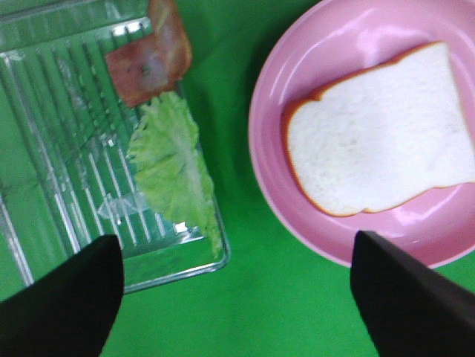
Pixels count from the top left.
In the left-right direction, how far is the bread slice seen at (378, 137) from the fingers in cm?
right 10 cm
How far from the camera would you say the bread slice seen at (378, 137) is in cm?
around 26 cm
